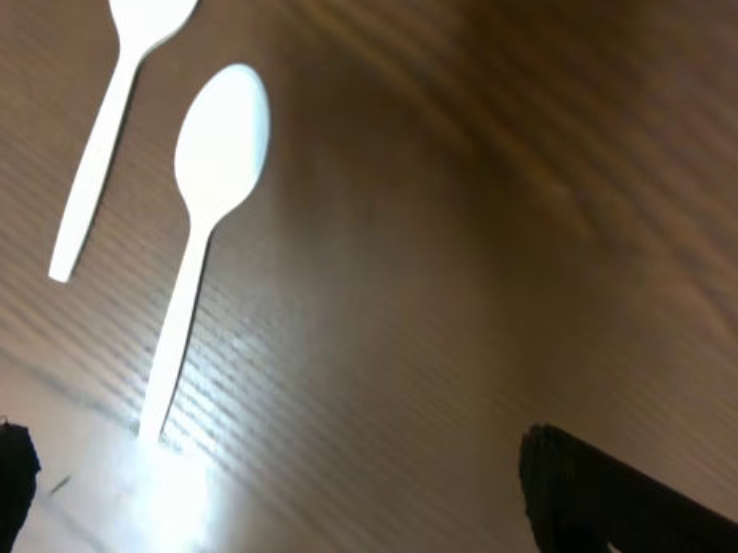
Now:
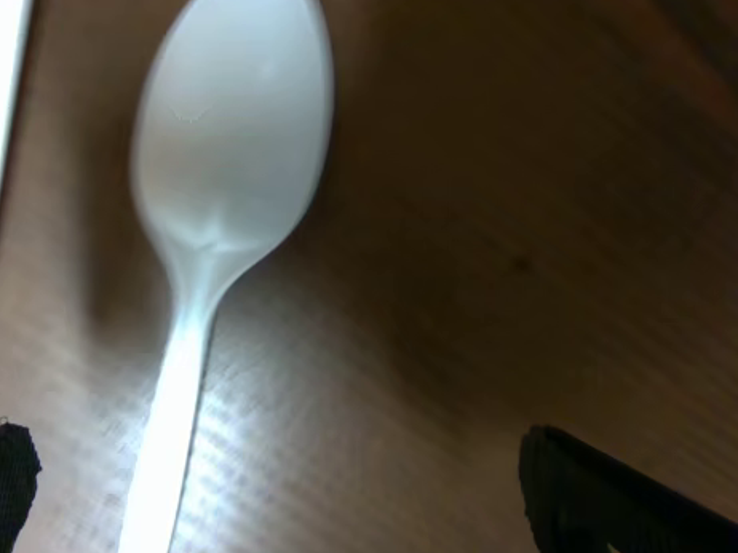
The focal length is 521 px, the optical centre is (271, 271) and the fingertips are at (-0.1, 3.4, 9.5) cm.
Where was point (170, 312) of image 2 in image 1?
[187, 236]
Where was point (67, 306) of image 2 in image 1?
[134, 234]
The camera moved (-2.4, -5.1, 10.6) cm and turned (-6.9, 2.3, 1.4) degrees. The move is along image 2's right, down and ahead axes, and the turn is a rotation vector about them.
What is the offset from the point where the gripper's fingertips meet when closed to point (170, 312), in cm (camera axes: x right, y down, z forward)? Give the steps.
Match in image 1: (187, 236)
Lens distortion: small
Corrected for the turn = (187, 236) rotated by (6.9, -2.3, -1.4) degrees = (162, 174)
Parallax in y = 174 − 312 = -138 px
Pixels from centre = 174 − 271 = -97 px
Depth = (focal length × move down − pixels from centre × move ahead) ÷ parallax = (521 × (-5.1) − (-97) × 10.6) ÷ (-138) = (-2657.1 − (-1028.2)) ÷ (-138) = -1628.9 ÷ (-138) = 11.8 cm
Right of the camera = (x − centre x) × depth ÷ focal length = (170 − 271) × 11.8 ÷ 521 = -2.3 cm
Down from the camera = (y − centre y) × depth ÷ focal length = (312 − 271) × 11.8 ÷ 521 = 0.9 cm
Offset = (right, down, depth) − fingertips = (-2.3, 0.9, 11.8) − (-0.1, 3.4, 9.5) = (-2.2, -2.5, 2.3) cm
Between the fingers? no
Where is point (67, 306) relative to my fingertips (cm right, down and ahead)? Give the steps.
Match in image 1: (134, 234)
Lens distortion: small
Corrected for the turn = (134, 234) rotated by (6.9, -2.3, -1.4) degrees = (107, 173)
Parallax in y = 173 − 306 = -133 px
Pixels from centre = 173 − 271 = -98 px
Depth = (focal length × move down − pixels from centre × move ahead) ÷ parallax = (521 × (-5.1) − (-98) × 10.6) ÷ (-133) = (-2657.1 − (-1038.8)) ÷ (-133) = -1618.3 ÷ (-133) = 12.2 cm
Right of the camera = (x − centre x) × depth ÷ focal length = (67 − 271) × 12.2 ÷ 521 = -4.8 cm
Down from the camera = (y − centre y) × depth ÷ focal length = (306 − 271) × 12.2 ÷ 521 = 0.8 cm
Offset = (right, down, depth) − fingertips = (-4.8, 0.8, 12.2) − (-0.1, 3.4, 9.5) = (-4.7, -2.6, 2.7) cm
Between the fingers? no
